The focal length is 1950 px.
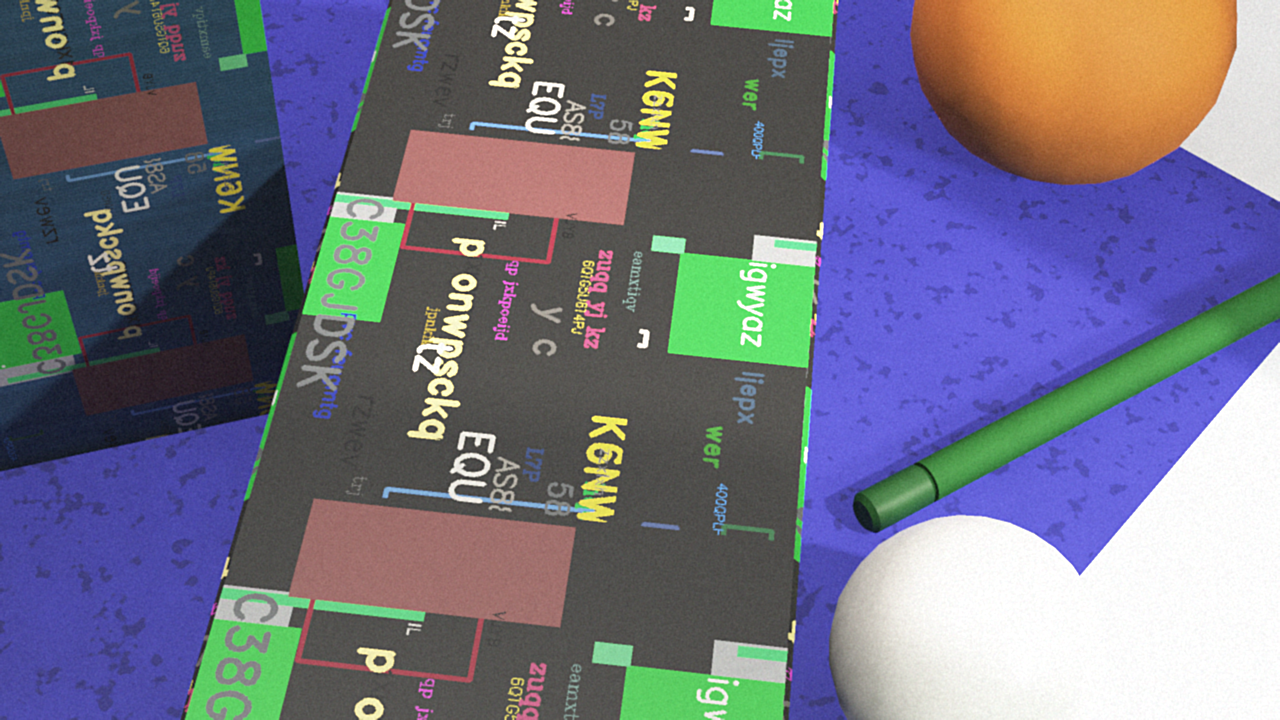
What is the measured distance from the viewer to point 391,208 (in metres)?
0.29

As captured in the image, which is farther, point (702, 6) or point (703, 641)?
point (702, 6)

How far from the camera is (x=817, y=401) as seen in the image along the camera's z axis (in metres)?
0.36

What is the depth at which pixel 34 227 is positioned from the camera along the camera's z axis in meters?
0.31

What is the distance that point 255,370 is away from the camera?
1.139 feet

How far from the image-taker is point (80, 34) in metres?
0.28

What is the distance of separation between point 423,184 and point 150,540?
0.305 ft

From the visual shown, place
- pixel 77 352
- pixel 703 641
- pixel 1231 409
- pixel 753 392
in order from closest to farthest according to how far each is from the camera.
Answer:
pixel 703 641, pixel 753 392, pixel 77 352, pixel 1231 409

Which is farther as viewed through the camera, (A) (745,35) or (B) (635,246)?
(A) (745,35)

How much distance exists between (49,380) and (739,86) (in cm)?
12.8

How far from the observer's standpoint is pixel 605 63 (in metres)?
0.31

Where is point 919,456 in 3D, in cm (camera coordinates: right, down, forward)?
(5.1, 1.8, 35.8)

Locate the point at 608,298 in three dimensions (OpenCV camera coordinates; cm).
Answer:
(-0.4, -0.9, 27.8)

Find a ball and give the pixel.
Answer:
(966, 628)

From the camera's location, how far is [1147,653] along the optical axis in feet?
1.09

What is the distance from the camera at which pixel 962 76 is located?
37.3 centimetres

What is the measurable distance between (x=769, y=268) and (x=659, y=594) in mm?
58

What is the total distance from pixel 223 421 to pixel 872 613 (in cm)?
12.9
